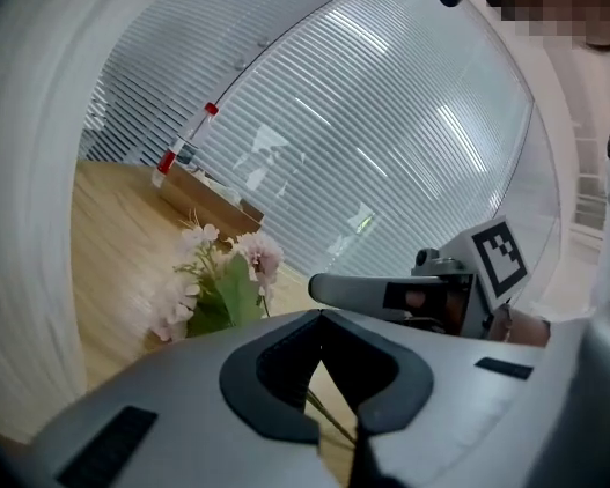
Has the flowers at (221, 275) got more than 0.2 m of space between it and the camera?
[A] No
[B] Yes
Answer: A
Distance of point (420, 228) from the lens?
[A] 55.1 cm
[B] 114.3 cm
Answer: A
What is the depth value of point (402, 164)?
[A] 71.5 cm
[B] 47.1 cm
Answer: B
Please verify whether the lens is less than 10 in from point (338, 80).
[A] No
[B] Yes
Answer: A
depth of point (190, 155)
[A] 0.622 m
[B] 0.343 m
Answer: B
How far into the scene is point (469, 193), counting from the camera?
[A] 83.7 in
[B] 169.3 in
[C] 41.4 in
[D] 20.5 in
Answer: D
